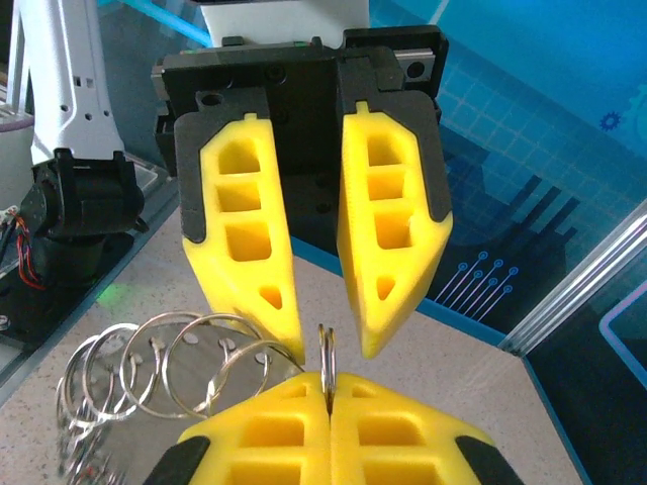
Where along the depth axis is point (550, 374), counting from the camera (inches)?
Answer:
Approx. 29.7 in.
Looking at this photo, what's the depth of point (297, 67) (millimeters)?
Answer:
Approx. 121 mm.
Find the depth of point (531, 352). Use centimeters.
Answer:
Approx. 82.3 cm.
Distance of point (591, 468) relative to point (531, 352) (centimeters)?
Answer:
Approx. 24.7 cm.
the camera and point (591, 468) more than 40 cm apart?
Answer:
Yes.
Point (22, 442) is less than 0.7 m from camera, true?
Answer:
Yes.
